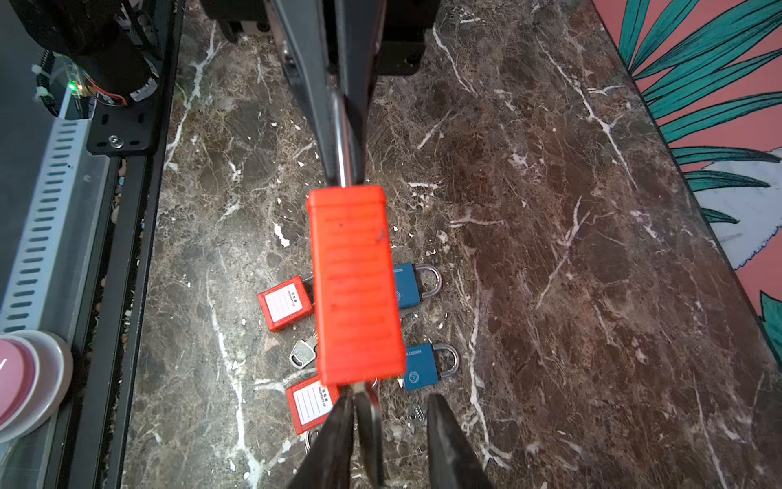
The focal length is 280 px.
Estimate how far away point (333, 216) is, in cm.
7.2
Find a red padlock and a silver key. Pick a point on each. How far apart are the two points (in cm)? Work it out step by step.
Red padlock: pixel (286, 304), depth ≈ 27.9 cm
Silver key: pixel (302, 355), depth ≈ 28.3 cm
Offset across the image ≈ 5.2 cm
Depth offset = 28.3 - 27.9 = 0.4 cm
Distance = √(offset across the image² + depth offset²) = √(5.2² + 0.4²) = 5.2 cm
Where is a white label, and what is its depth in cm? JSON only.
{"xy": [313, 399], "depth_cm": 25.5}
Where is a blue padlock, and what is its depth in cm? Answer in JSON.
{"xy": [422, 374], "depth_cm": 27.5}
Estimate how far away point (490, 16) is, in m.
0.477
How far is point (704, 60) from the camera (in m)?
0.398
